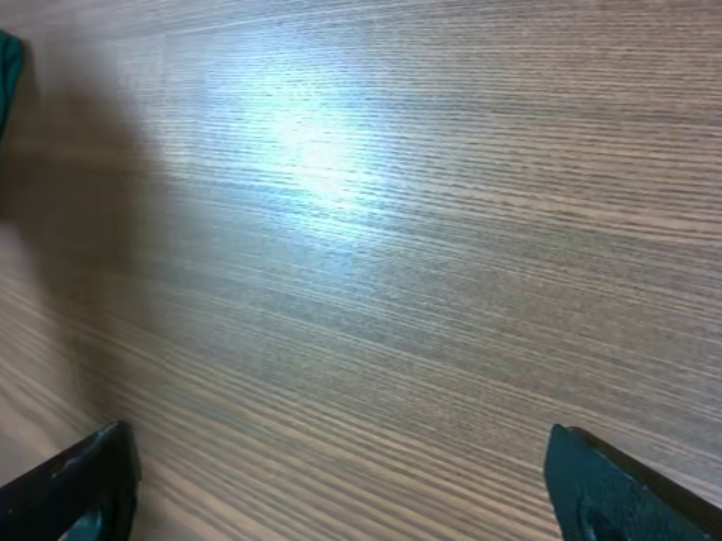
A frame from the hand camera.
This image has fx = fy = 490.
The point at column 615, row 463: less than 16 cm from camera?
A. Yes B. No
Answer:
A
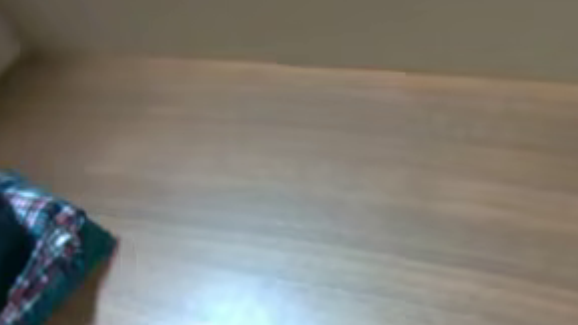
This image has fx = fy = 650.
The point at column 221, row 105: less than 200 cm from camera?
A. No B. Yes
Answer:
B
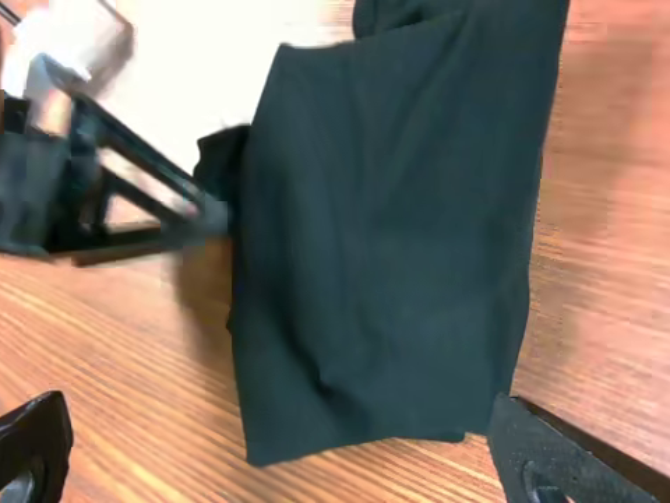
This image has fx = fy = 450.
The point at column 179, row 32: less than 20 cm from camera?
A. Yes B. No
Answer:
B
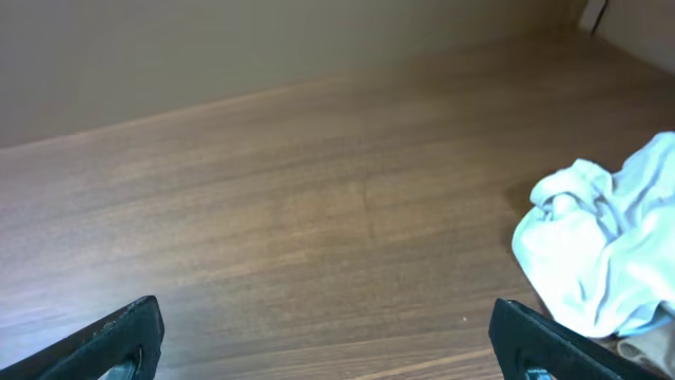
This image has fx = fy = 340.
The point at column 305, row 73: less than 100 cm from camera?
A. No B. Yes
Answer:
B
